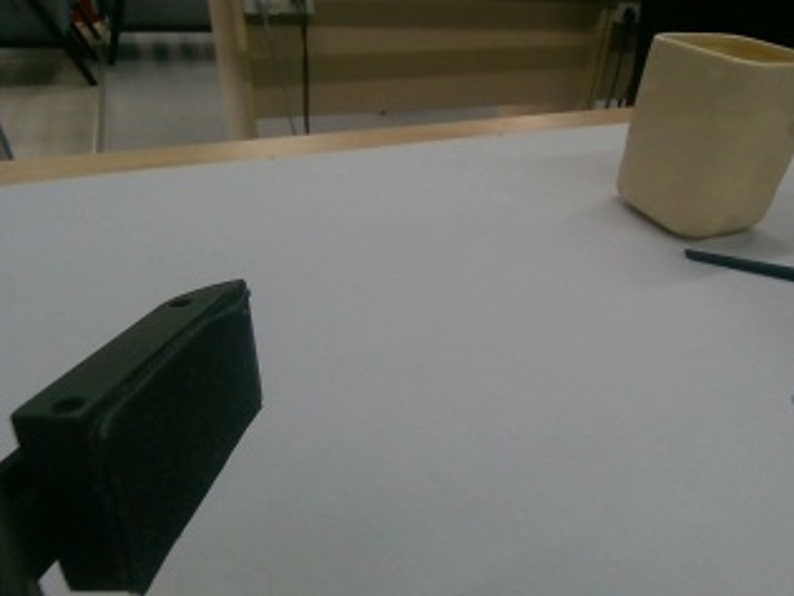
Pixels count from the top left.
Question: If you slide a card upward over the picture from the bottom, which of the cup at (729, 86) or the pencil at (792, 275) disappears later?
Answer: the cup

Question: If you ran np.fliplr on the photo, which side would the cup at (729, 86) appear on, left or right?
Answer: left

Question: A curtain is raised over the photo from its bottom edge. Which of the cup at (729, 86) or the pencil at (792, 275) gets covered first?
Answer: the pencil

